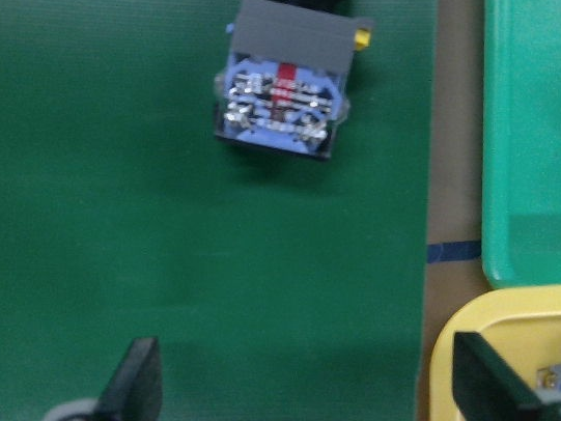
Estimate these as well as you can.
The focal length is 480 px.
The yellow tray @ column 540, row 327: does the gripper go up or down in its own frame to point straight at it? down
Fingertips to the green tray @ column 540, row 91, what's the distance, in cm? 17.1 cm
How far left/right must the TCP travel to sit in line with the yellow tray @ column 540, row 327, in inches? right by 5.0 in
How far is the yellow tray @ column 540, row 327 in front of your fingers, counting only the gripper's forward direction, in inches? 3.3 in
